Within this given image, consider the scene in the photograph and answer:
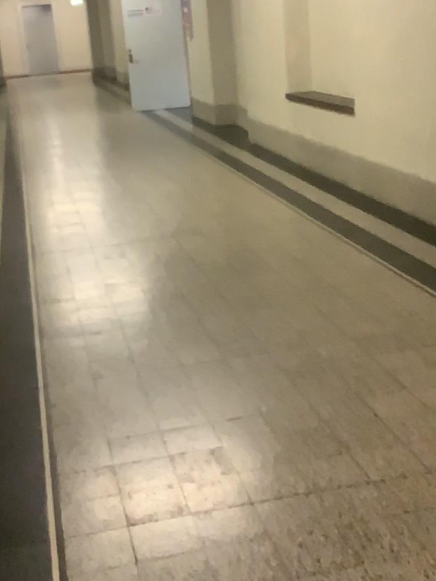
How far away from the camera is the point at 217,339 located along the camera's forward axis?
427 centimetres

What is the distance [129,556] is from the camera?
2.65 meters

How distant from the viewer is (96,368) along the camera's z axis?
4012 millimetres

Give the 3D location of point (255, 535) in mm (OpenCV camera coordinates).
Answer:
(108, 720, 2718)

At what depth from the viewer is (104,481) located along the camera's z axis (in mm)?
3066

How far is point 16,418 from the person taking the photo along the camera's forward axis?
3.59 metres

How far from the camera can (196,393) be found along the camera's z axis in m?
3.70

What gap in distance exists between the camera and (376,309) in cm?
455

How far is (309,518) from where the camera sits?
110 inches

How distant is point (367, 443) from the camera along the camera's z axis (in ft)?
10.5
